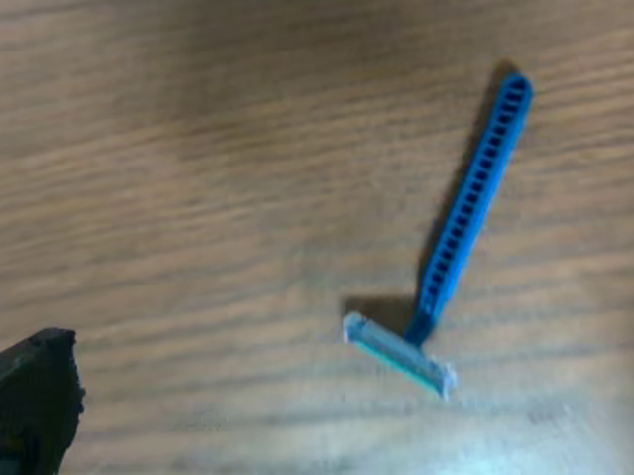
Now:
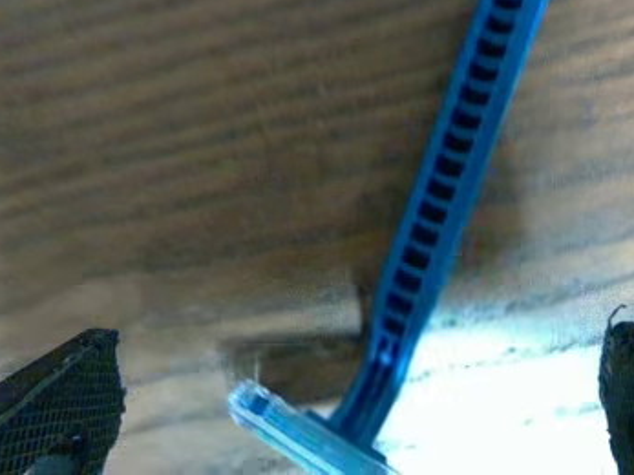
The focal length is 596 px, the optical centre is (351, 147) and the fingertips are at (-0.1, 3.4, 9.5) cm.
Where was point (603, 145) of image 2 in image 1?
[550, 207]
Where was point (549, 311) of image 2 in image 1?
[517, 296]
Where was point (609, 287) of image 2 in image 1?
[553, 286]
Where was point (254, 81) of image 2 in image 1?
[369, 160]
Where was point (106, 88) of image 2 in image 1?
[294, 158]
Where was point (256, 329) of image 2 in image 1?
[360, 290]
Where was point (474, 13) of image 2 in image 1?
[481, 136]
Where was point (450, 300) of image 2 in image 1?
[463, 282]
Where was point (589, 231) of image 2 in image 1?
[541, 253]
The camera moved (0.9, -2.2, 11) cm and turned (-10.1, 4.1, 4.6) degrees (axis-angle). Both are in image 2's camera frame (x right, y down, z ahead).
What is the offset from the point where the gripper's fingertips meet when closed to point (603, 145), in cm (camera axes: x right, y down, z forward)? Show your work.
Match in image 1: (550, 207)
Lens distortion: small
Without the rotation = (550, 207) rotated by (10.1, -4.1, -4.6) degrees = (503, 87)
Disparity in x = 503 - 603 = -100 px
Pixels from centre = 503 - 351 = 152 px
Depth = (focal length × move right - pixels from centre × move ahead) / disparity = (596 × 0.9 - 152 × 11) / (-100) = (536.4 - 1672) / (-100) = -1135.6 / (-100) = 11.4 cm
Right of the camera = (x - centre x) × depth / focal length = (603 - 351) × 11.4 / 596 = 4.8 cm
Down from the camera = (y - centre y) × depth / focal length = (145 - 147) × 11.4 / 596 = 0.0 cm
From the fingertips = (right, down, depth) - fingertips = (4.8, 0.0, 11.4) - (-0.1, 3.4, 9.5) = (4.9, -3.4, 1.9) cm
Is that point where the fingertips would close? no
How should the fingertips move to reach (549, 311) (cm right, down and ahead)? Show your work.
Match in image 1: (517, 296)
Lens distortion: small
Without the rotation = (517, 296) rotated by (10.1, -4.1, -4.6) degrees = (475, 175)
Disparity in y = 175 - 311 = -136 px
Pixels from centre = 175 - 147 = 28 px
Depth = (focal length × move down - pixels from centre × move ahead) / disparity = (596 × (-2.2) - 28 × 11) / (-136) = (-1311.2 - 308) / (-136) = -1619.2 / (-136) = 11.9 cm
Right of the camera = (x - centre x) × depth / focal length = (549 - 351) × 11.9 / 596 = 4.0 cm
Down from the camera = (y - centre y) × depth / focal length = (311 - 147) × 11.9 / 596 = 3.3 cm
From the fingertips = (right, down, depth) - fingertips = (4.0, 3.3, 11.9) - (-0.1, 3.4, 9.5) = (4.1, -0.1, 2.4) cm
Is that point where the fingertips would close? no
